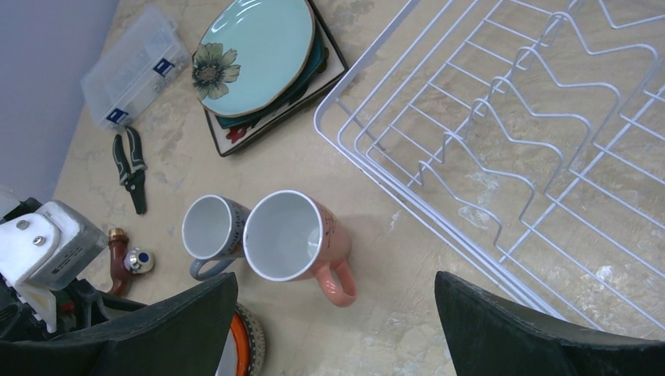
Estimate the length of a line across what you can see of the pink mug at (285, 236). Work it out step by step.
Real size ≈ 10.4 cm
Edges: (246, 222), (346, 259)
Size in the image = √((346 - 246)² + (259 - 222)²) = 107 px
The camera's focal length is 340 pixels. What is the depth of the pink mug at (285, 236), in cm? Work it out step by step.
Depth = focal length × real size / size in the image = 340 × 10.4 / 107 = 33.0 cm
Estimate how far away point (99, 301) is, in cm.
23.9
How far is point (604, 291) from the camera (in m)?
0.28
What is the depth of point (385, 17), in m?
0.44
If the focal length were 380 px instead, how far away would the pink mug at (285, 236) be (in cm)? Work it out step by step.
Depth = focal length × real size / size in the image = 380 × 10.4 / 107 = 36.9 cm
